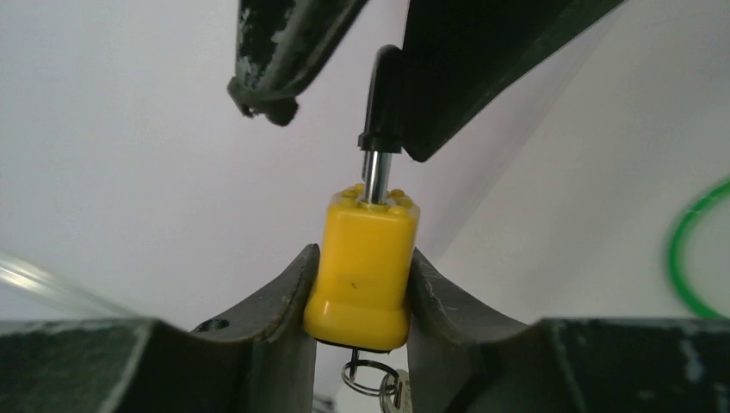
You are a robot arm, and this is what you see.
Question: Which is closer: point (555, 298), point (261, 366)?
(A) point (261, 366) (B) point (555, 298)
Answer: A

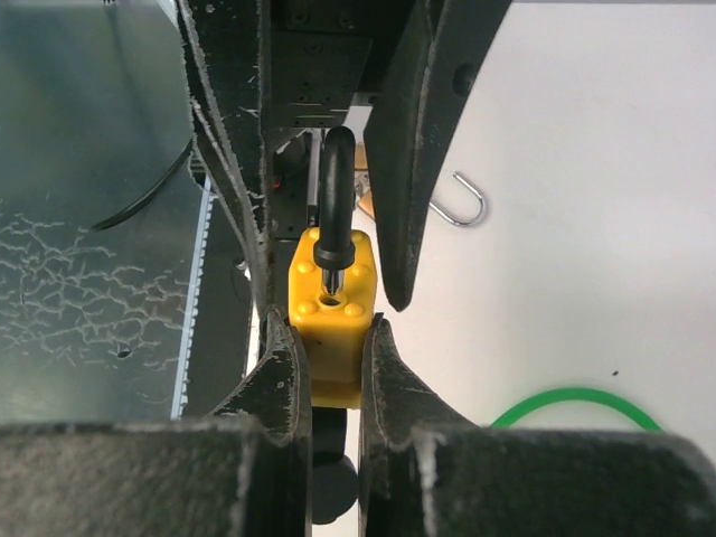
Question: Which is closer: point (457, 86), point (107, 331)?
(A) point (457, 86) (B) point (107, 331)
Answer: A

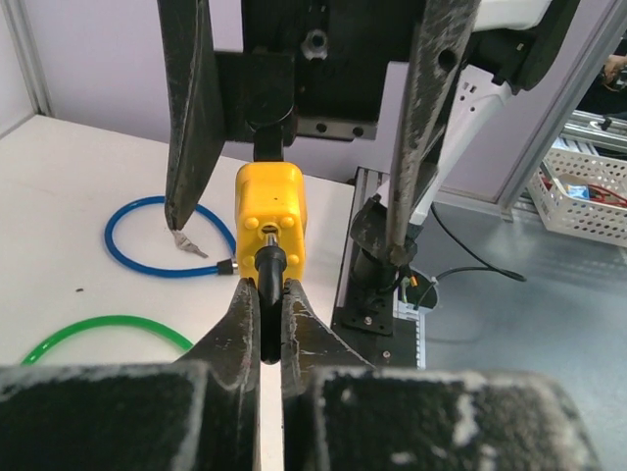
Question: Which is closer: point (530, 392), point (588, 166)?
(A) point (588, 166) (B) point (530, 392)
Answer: B

